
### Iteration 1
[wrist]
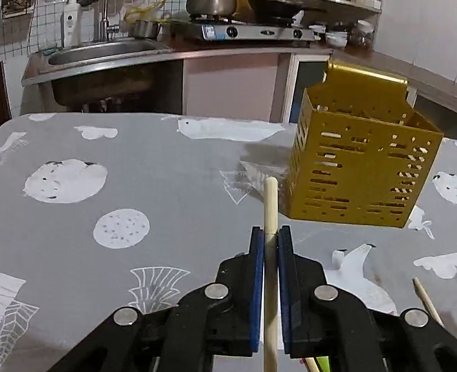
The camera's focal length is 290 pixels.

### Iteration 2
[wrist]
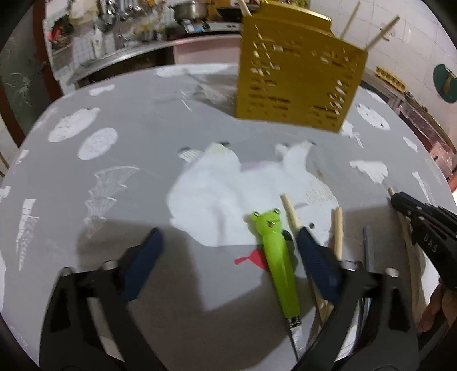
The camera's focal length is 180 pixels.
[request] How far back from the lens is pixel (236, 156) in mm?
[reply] Roughly 171 mm
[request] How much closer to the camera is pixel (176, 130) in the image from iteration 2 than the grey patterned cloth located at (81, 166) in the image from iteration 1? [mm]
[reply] 176 mm
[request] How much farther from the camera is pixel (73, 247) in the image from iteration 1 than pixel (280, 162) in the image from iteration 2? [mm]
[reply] 93 mm
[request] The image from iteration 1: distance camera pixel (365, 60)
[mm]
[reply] Roughly 1317 mm
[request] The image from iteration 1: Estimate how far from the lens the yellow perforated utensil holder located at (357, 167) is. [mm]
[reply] Roughly 276 mm
